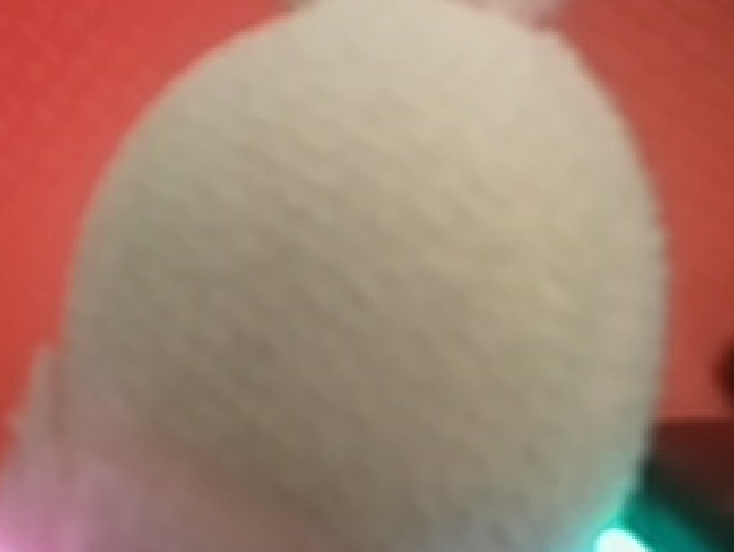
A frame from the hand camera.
Q1. Tell me the distance between the camera and the spot at pixel <49, 20>. (in cm) Tell me briefly.
A1. It's about 21.3 centimeters away.

Q2. Depth reading at the spot at pixel <703, 284>? (in cm) Tell me briefly.
A2. I'd say 22.8 centimeters.

Q3. depth of the spot at pixel <729, 381>
(in cm) Tell me briefly.
A3. 22.6 centimeters or so.

Q4. How much distance separates the camera from the spot at pixel <4, 219>? (in cm) Tell me briefly.
A4. It's 20.9 centimeters away.

Q5. What's the straight distance from the spot at pixel <700, 9> over to the spot at pixel <729, 381>? (in cm) Tell me briefly.
A5. My estimate is 9.5 centimeters.

Q6. Estimate how far from the lens the spot at pixel <711, 130> is. (in cm) Tell me briefly.
A6. Around 23.0 centimeters.

